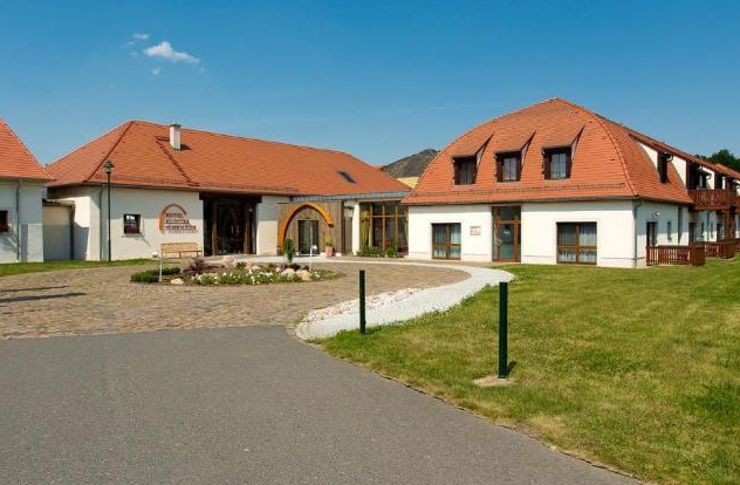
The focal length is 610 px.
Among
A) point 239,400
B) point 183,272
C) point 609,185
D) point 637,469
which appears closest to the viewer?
point 637,469

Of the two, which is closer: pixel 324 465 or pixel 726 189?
pixel 324 465

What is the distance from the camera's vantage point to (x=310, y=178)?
40612 millimetres

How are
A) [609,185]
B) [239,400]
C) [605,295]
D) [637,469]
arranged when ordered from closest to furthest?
[637,469]
[239,400]
[605,295]
[609,185]

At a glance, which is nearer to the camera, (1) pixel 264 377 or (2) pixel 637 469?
(2) pixel 637 469

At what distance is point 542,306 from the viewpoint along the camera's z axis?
516 inches

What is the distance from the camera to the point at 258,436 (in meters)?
5.09

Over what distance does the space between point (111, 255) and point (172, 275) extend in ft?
37.9

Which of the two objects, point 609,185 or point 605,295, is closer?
point 605,295

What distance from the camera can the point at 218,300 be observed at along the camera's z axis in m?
14.4

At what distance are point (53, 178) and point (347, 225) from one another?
1527 centimetres

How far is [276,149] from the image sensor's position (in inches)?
1659

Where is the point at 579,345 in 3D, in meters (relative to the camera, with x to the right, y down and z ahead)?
(3.06, 1.50, 8.85)

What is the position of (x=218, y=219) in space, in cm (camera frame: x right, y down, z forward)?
(-841, -126, 3442)

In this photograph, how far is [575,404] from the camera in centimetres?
595

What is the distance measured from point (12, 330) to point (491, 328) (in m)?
7.91

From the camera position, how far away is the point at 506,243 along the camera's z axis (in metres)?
29.2

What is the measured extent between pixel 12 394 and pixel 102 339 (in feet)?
10.4

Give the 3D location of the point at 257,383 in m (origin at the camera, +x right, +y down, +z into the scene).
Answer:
(-1.25, 1.57, 6.84)

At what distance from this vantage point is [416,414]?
577cm

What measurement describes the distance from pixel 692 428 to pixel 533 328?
505 cm

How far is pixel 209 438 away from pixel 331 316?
6622 millimetres

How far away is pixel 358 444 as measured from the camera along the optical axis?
4915mm
